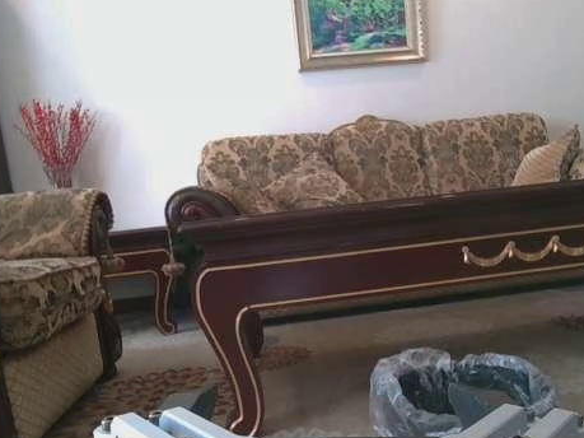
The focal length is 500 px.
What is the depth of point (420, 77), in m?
3.170
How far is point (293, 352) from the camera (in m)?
1.859
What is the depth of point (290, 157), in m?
2.826
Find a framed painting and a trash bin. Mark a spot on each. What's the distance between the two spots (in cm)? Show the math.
Framed painting: at (359, 14), depth: about 307.7 cm
Trash bin: at (426, 394), depth: about 74.4 cm
Gap in the image plane: about 180.7 cm
Depth gap = 307.7 - 74.4 = 233.3 cm
Total distance = sqrt(gap in the image plane^2 + depth gap^2) = sqrt(180.7^2 + 233.3^2) = 295.1 cm
